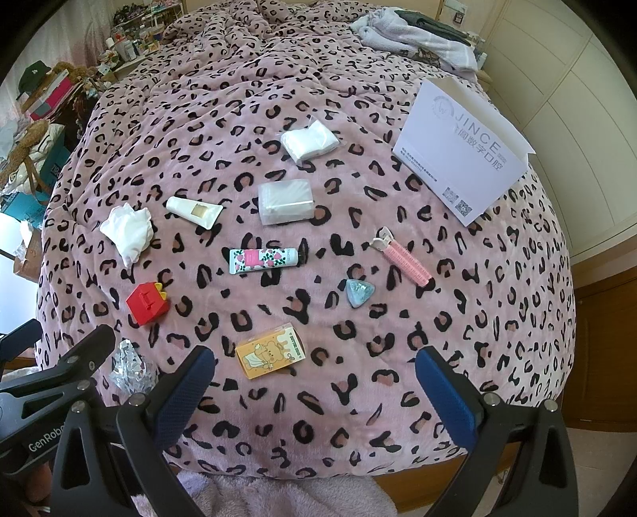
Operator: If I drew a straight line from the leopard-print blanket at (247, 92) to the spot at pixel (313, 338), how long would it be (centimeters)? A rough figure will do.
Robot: 57
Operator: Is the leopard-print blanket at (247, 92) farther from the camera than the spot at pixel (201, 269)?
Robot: yes
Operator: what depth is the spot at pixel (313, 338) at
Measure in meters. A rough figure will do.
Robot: 0.34
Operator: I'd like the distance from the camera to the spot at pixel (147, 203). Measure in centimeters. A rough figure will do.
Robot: 37
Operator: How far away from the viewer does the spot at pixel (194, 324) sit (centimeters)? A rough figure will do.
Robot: 34
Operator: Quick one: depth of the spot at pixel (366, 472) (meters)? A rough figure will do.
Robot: 0.29
